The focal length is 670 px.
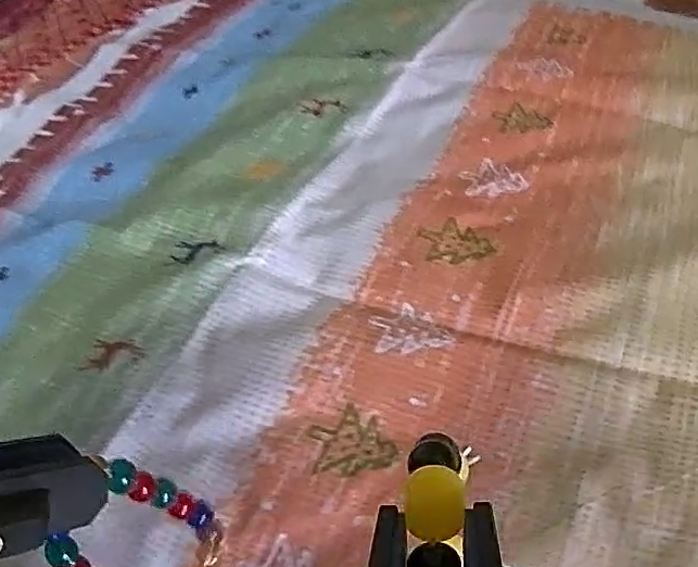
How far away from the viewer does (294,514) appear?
26.1 cm

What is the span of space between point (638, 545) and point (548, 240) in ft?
0.587

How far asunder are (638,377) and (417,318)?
110 mm

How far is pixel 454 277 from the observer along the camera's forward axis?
344 millimetres

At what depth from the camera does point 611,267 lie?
1.079 feet

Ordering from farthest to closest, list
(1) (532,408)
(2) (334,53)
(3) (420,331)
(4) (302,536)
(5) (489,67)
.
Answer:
(2) (334,53) > (5) (489,67) > (3) (420,331) > (1) (532,408) > (4) (302,536)

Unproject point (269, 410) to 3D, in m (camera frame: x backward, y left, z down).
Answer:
(-0.300, 0.037, 0.057)

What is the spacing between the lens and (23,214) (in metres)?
0.450

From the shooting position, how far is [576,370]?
0.290 metres

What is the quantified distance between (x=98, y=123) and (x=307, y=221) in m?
0.253

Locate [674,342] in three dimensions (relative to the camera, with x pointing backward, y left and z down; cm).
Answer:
(-28.9, -15.3, 2.5)

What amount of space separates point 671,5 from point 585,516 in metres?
0.544

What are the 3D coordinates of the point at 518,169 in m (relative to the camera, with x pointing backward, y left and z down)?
(-0.403, -0.103, -0.072)

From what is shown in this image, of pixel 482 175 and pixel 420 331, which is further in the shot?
pixel 482 175

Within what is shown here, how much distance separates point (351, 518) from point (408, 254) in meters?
0.154

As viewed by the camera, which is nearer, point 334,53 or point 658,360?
point 658,360

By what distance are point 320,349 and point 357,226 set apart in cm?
9.1

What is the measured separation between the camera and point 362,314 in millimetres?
334

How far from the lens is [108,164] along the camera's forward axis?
475mm

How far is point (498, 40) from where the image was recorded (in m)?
0.525

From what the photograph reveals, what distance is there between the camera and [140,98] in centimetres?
54.3

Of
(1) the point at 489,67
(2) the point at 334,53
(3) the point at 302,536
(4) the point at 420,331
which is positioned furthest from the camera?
(2) the point at 334,53

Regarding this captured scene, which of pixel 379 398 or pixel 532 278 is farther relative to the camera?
pixel 532 278
